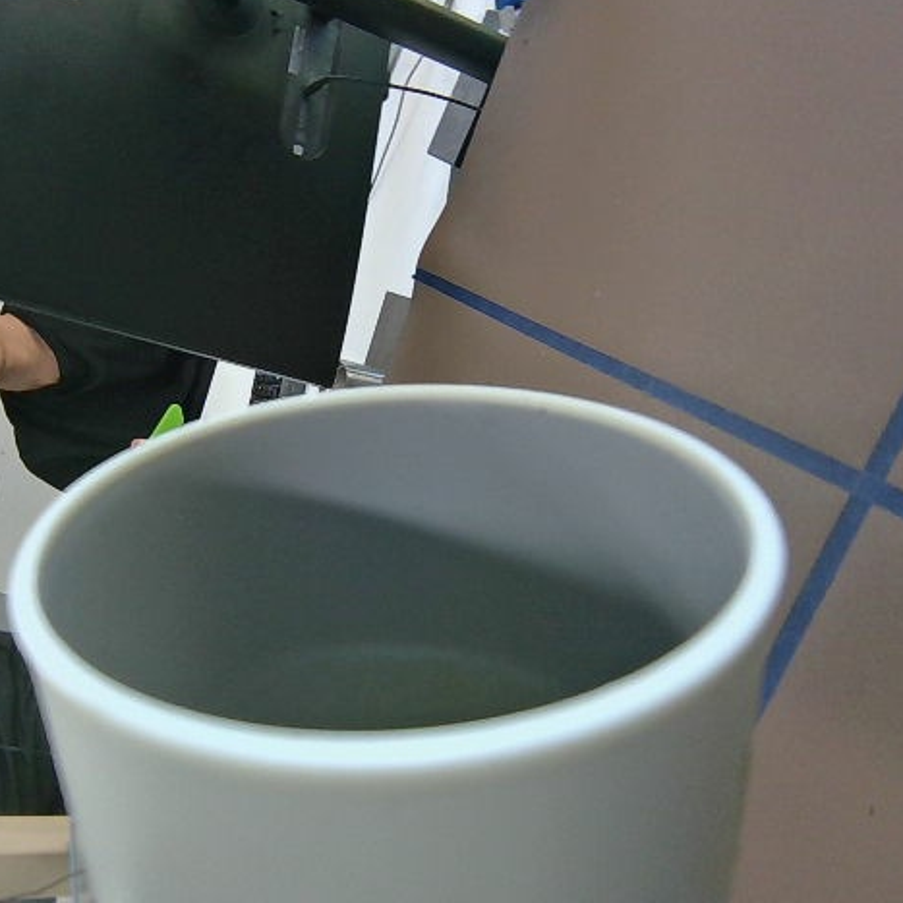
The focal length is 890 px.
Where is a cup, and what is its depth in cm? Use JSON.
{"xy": [372, 642], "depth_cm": 15.6}
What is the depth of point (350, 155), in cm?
74.9
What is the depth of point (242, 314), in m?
0.696
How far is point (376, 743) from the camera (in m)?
0.075
